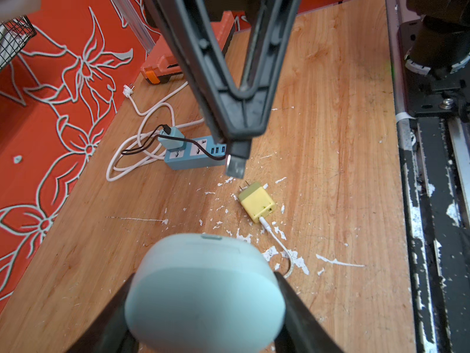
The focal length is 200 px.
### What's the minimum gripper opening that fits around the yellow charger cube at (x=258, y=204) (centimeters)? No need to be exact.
approximately 4 centimeters

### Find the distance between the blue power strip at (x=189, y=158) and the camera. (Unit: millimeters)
approximately 389 millimeters

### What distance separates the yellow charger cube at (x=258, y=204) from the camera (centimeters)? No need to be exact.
approximately 29 centimeters

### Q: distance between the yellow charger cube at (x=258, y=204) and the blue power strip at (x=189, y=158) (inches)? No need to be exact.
approximately 6 inches

